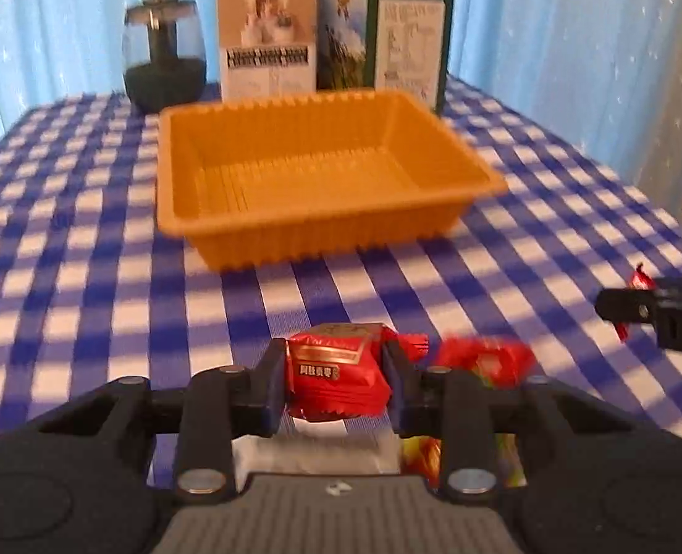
How far does the narrow picture-printed box near column 344, row 32 lie from the point of view of this shot (meters)? (Use 'N/A' if it's out of view.)
0.549 m
Could you estimate how far the spot at pixel column 126, row 243 is from the camera (meters)?
0.373 m
Where in the image do you see a green box, and how far from the camera (in meters)? (Use 'N/A' if it's out of view.)
column 412, row 32, 0.518 m
Give me the range from the camera to the spot at pixel column 49, row 28. I need it in meters.
0.746 m
